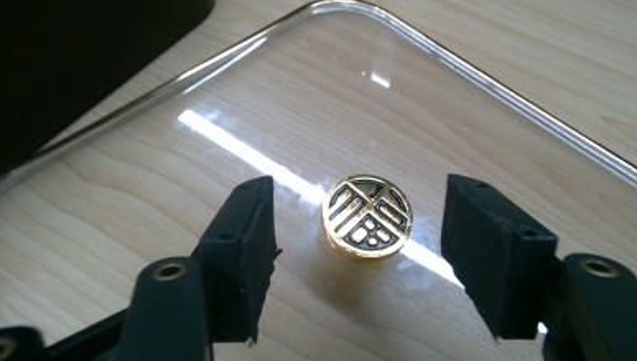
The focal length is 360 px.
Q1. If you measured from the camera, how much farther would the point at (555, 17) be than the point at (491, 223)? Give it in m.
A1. 0.164 metres

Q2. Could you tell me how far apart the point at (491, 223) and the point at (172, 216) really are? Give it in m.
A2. 0.128 metres

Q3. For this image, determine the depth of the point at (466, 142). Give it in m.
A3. 0.183 metres

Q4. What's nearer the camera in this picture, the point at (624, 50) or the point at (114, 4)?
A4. the point at (114, 4)

